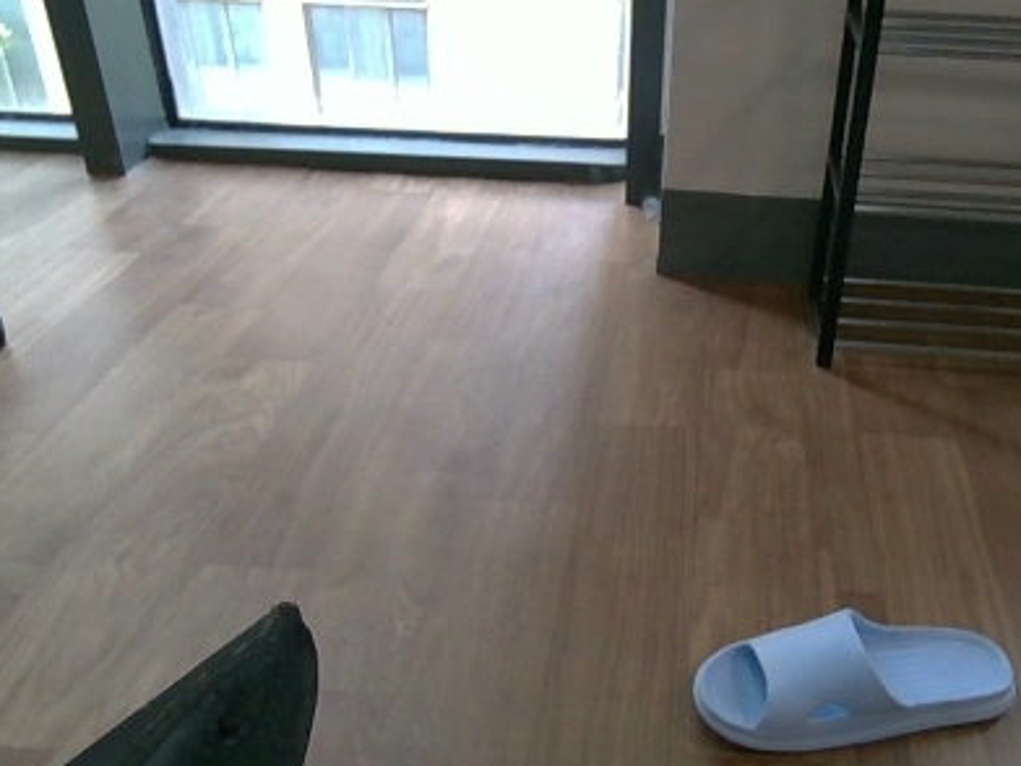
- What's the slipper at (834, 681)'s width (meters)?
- Approx. 0.089 meters.
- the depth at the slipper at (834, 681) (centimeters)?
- Approx. 69.6 centimeters.
